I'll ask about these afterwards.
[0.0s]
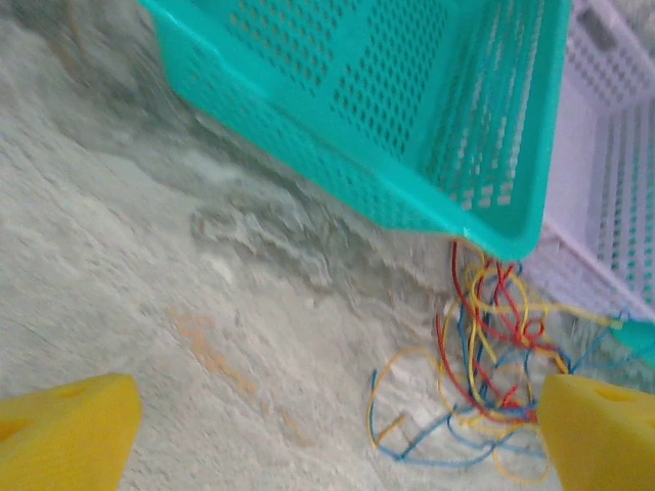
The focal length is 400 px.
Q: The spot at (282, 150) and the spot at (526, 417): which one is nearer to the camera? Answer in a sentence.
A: Looking at the spot at (282, 150) and the spot at (526, 417), what sits nearer the lens is the spot at (282, 150).
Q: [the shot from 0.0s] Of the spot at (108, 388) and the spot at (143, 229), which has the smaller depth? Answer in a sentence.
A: Of the spot at (108, 388) and the spot at (143, 229), the shallower in depth is the spot at (108, 388).
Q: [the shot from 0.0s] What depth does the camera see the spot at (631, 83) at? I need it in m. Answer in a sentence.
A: Measured from the camera, the spot at (631, 83) is 0.505 meters away.
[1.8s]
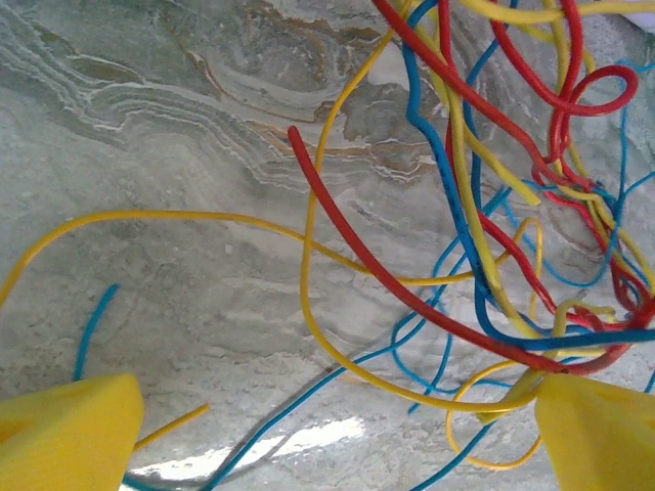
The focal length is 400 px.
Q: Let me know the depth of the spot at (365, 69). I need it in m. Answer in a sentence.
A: From the lens, the spot at (365, 69) is about 0.142 meters away.
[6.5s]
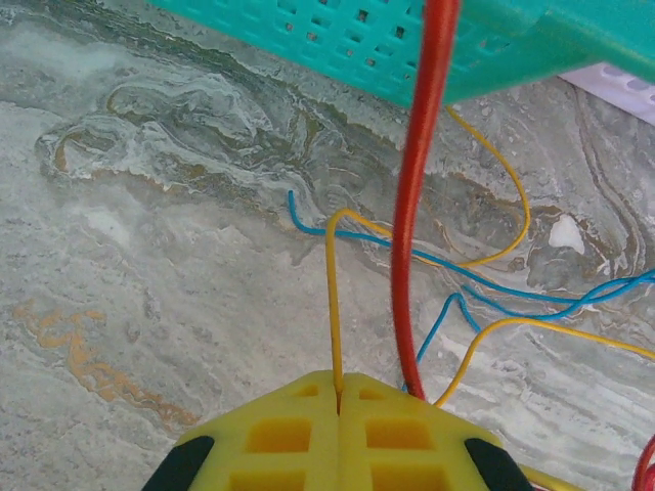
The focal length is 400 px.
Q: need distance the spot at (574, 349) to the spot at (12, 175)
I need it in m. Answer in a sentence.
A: The segment joining the spot at (574, 349) and the spot at (12, 175) has a length of 0.242 meters.
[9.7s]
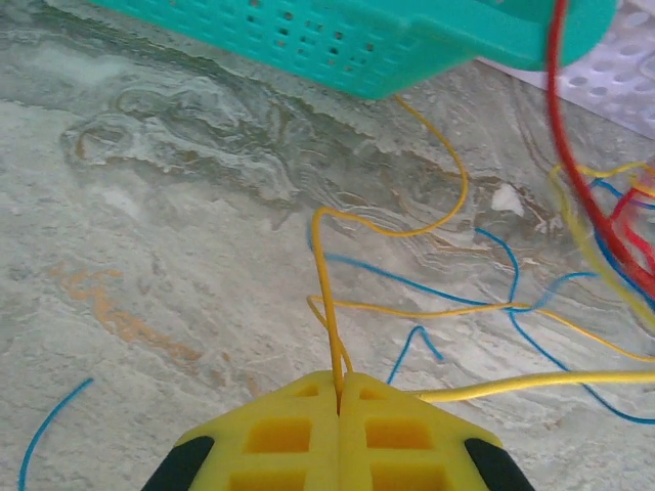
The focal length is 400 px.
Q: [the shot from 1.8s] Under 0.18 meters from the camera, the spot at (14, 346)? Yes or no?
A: yes
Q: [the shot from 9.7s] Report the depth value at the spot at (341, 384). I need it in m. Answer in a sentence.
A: The picture puts the spot at (341, 384) at a depth of 0.083 meters.
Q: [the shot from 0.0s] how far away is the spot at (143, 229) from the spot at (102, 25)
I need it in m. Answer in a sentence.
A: The 3D distance between the spot at (102, 25) and the spot at (143, 229) comes to 0.124 meters.
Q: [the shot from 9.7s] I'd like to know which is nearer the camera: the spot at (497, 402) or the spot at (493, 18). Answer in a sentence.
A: For the spot at (497, 402) versus the spot at (493, 18), closer to the camera is the spot at (493, 18).
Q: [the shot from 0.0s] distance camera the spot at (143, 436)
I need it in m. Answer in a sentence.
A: From where the picture was taken, the spot at (143, 436) is about 0.207 meters away.
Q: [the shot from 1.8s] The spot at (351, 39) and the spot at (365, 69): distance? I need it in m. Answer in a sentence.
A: The spot at (351, 39) and the spot at (365, 69) sit about 0.011 meters from each other.
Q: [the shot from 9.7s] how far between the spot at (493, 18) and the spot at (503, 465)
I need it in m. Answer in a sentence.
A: Between the spot at (493, 18) and the spot at (503, 465), the distance is 0.107 meters.
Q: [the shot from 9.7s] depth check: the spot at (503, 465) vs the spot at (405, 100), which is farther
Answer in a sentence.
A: Comparing how far the spot at (503, 465) and the spot at (405, 100) are from the camera, the farther is the spot at (405, 100).
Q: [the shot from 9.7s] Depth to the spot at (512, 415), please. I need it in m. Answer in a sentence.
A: The range from the camera to the spot at (512, 415) is 0.213 meters.
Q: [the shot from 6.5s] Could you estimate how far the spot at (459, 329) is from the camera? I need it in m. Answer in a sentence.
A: The z-distance from the camera to the spot at (459, 329) is 0.174 meters.
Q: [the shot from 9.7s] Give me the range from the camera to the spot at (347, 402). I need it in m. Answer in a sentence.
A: The distance between the lens and the spot at (347, 402) is 0.075 meters.
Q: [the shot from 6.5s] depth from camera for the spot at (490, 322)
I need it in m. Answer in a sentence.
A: Relative to the camera, the spot at (490, 322) sits at a depth of 0.178 meters.
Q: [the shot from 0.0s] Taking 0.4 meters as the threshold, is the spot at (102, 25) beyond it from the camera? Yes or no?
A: no
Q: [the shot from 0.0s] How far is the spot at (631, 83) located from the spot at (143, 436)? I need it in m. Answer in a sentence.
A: Measured in 3D, the distance from the spot at (631, 83) to the spot at (143, 436) is 0.642 meters.
